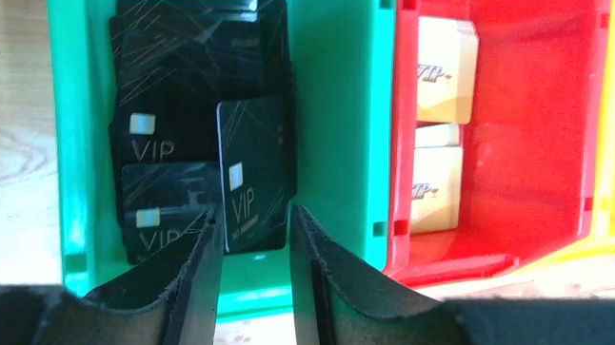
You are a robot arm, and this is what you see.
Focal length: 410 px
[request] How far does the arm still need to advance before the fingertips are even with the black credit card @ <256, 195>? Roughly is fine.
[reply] That'd be 4 centimeters.
